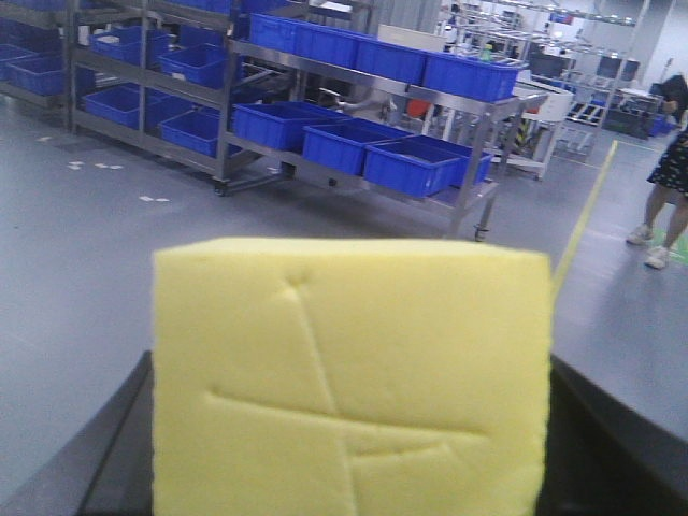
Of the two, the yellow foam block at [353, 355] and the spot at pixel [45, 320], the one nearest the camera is the yellow foam block at [353, 355].
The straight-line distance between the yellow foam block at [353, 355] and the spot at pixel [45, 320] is 2.0 meters.
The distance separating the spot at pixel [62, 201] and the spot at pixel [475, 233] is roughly 2.2 meters.
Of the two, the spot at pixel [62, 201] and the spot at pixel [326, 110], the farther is the spot at pixel [326, 110].
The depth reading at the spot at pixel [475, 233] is 3.0 meters.
